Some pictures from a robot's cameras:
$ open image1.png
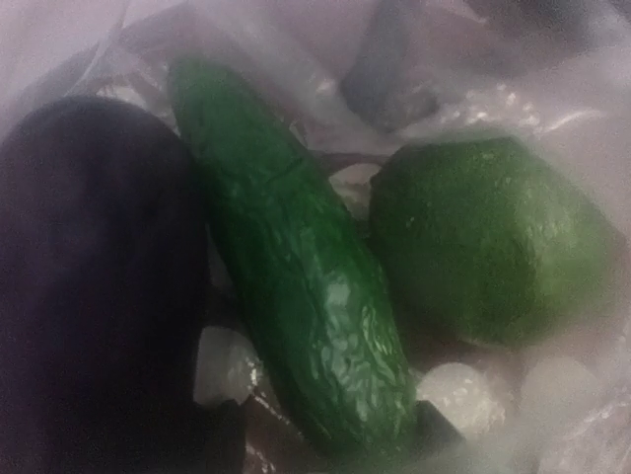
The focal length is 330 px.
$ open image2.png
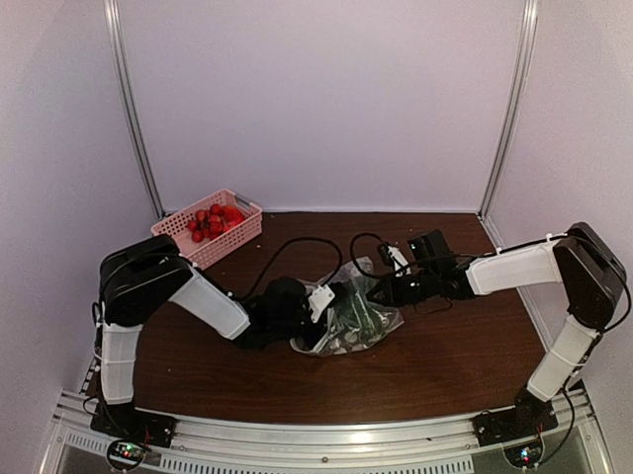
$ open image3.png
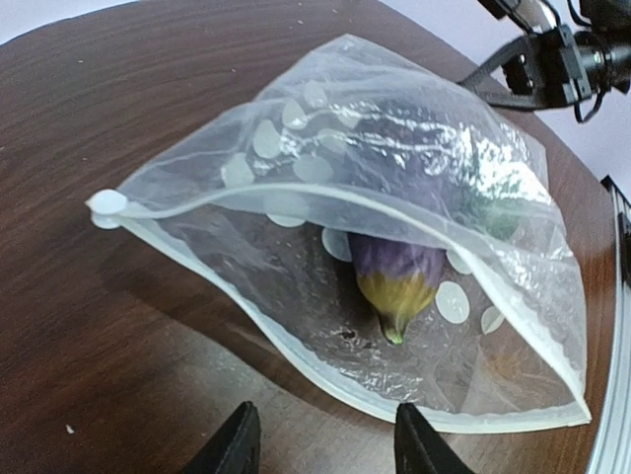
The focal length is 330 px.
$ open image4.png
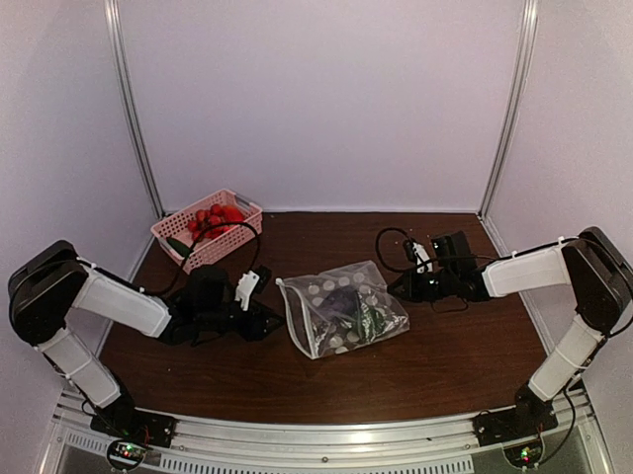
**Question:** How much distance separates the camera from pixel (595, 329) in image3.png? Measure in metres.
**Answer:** 0.252

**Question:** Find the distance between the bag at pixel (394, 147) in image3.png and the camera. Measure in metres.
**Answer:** 0.165

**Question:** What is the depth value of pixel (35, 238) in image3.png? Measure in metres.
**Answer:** 0.140

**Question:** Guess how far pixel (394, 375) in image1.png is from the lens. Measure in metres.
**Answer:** 0.071

